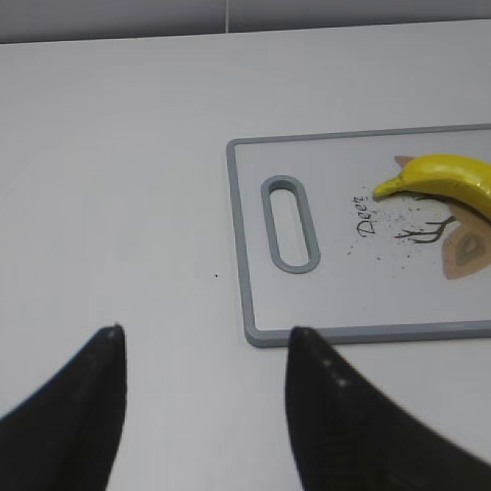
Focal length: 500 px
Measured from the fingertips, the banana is 38 centimetres away.
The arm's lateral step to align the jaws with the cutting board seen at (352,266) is 12 centimetres to the right.
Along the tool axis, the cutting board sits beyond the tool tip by 27 centimetres.
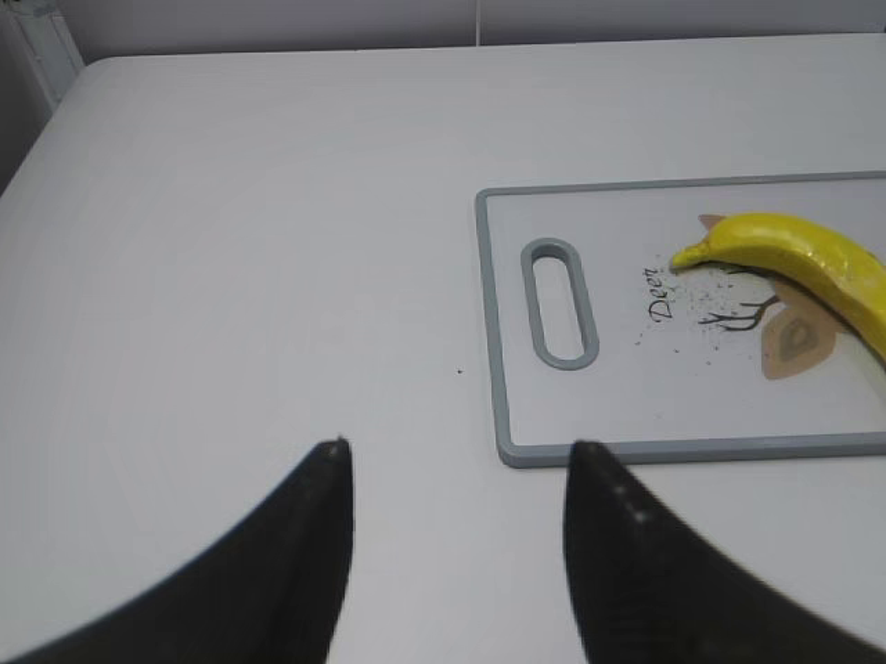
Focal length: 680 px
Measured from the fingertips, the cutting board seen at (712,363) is 33 centimetres away.
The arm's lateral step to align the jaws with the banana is 21 centimetres to the right.
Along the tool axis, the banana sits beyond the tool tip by 31 centimetres.
